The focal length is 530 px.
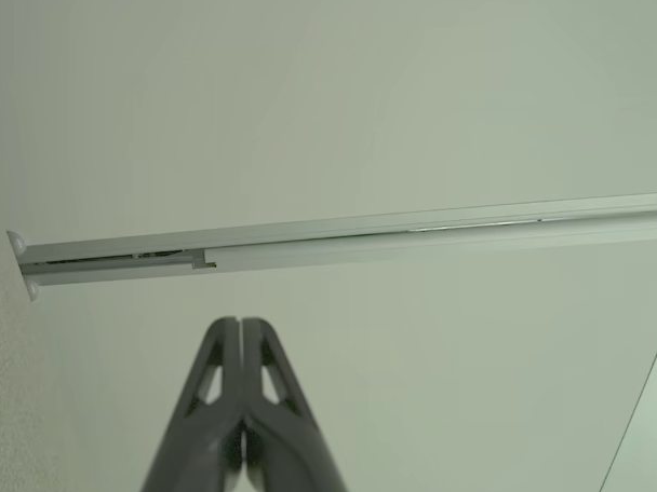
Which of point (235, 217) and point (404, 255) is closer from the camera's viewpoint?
point (235, 217)

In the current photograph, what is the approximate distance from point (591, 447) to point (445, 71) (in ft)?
2.801

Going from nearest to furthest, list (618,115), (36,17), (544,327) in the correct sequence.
(36,17), (618,115), (544,327)

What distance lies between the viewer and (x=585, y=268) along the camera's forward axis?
2.983 ft

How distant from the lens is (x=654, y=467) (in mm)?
1158

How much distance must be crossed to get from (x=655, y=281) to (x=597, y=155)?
283 millimetres

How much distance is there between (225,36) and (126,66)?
119 mm

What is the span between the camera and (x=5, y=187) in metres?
0.617

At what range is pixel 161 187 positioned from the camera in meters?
0.674

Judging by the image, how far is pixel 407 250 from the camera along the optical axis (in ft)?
2.662

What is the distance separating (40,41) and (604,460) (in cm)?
128.2

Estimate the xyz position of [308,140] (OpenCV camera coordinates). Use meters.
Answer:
(-0.028, -0.135, 0.701)

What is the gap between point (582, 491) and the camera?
1195 mm

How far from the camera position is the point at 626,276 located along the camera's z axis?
0.937m

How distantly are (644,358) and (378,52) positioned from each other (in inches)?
30.44

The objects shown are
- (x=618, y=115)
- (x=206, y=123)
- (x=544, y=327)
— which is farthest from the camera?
(x=544, y=327)

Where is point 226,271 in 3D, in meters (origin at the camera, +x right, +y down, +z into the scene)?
(-0.148, 0.037, 0.752)

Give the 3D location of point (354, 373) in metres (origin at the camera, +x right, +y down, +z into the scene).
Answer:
(0.044, 0.218, 0.893)

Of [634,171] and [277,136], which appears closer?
[277,136]

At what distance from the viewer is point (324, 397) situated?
2.934 feet

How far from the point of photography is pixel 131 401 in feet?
2.633

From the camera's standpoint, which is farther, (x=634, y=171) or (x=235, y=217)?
(x=634, y=171)

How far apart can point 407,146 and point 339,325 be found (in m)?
0.291
